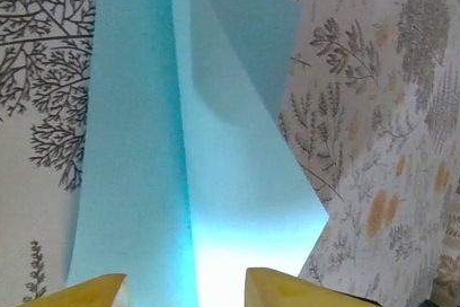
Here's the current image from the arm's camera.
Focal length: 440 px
Please report the left/right offset of the light-blue paper sheet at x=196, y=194 from the gripper. Answer: 4mm right
What advance is still needed to bring the fingertips level with the light-blue paper sheet? Answer: 59mm
